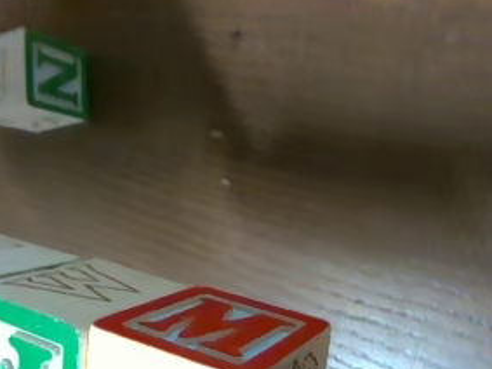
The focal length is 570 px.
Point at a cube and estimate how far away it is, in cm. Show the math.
Pixel: (28, 67)
Edge pixels: (30, 32), (30, 131)
Apparent span = 131 - 32 = 99 px
Physical span ≈ 3.9 cm
Depth = focal length * physical span / apparent span = 570 * 3.9 / 99 = 22.5 cm
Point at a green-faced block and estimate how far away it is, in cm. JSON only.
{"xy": [21, 345], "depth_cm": 9.6}
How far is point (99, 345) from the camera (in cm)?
9.0
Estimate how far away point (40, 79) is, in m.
0.21
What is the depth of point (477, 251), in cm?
16.2
